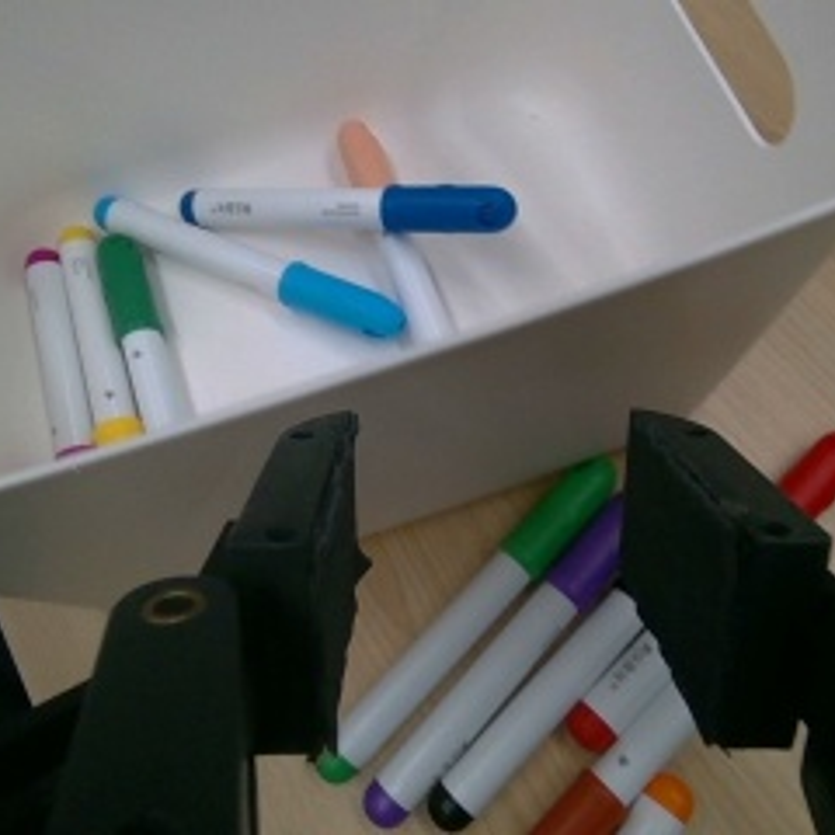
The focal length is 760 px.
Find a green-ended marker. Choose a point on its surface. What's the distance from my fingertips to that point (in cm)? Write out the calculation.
Where the fingertips would meet: pixel (486, 462), depth ≈ 11.2 cm
Green-ended marker: pixel (537, 541), depth ≈ 24.3 cm
Ahead = object depth − fingertip depth = 24.3 − 11.2 = 13.1 cm
Right of the fingertips ≈ 2.7 cm
Down from the fingertips ≈ 3.3 cm
Total distance = √(ahead² + right² + down²) = √(13.1² + 2.7² + 3.3²) = 13.8 cm
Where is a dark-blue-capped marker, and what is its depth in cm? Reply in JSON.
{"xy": [460, 210], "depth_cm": 25.3}
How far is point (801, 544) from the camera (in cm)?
7.0
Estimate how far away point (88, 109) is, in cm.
26.8
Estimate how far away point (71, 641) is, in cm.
25.6
